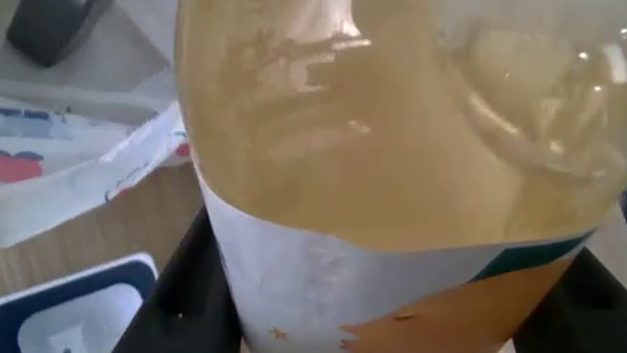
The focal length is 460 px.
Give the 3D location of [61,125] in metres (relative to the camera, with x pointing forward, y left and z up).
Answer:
(0.309, 0.169, 0.034)

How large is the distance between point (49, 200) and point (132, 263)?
2.69 inches

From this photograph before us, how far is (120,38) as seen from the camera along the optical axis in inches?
15.24

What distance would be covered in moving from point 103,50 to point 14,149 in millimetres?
132

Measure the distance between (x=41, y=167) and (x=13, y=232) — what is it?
50 mm

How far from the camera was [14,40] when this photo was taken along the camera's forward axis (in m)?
0.327

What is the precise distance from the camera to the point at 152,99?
15.14 inches

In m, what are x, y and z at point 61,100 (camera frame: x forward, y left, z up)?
(0.340, 0.186, 0.056)

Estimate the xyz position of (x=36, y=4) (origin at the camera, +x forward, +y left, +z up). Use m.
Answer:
(0.297, 0.177, 0.110)

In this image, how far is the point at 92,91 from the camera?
1.184 ft

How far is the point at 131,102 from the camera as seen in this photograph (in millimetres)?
374

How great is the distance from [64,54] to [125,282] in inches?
6.97

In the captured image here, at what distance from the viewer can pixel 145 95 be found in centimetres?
38.6

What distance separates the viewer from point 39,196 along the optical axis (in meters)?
0.269

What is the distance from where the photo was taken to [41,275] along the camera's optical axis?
0.299 m

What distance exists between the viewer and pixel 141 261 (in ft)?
1.034
